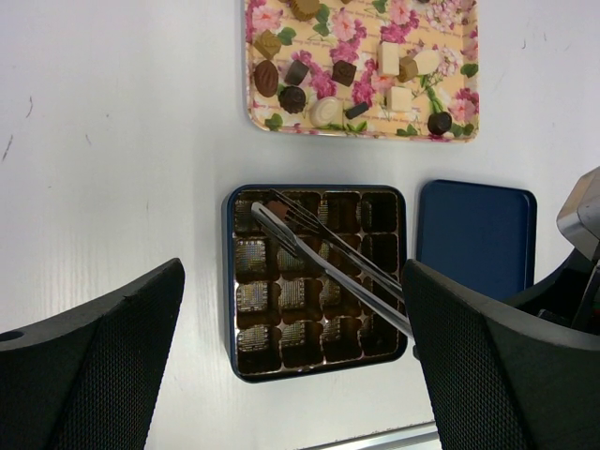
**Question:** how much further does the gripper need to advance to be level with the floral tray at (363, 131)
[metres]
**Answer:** It's 0.275 metres.

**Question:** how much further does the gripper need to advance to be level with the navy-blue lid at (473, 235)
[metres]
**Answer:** It's 0.213 metres.

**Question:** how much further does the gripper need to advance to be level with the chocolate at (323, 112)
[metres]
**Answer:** It's 0.268 metres.

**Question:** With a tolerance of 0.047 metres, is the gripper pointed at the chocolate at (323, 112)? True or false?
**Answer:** false

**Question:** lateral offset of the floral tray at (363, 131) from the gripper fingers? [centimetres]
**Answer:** 7.7 centimetres right, more or less.

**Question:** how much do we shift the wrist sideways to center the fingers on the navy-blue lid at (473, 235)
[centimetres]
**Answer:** 23.1 centimetres right to line up with the navy-blue lid at (473, 235).

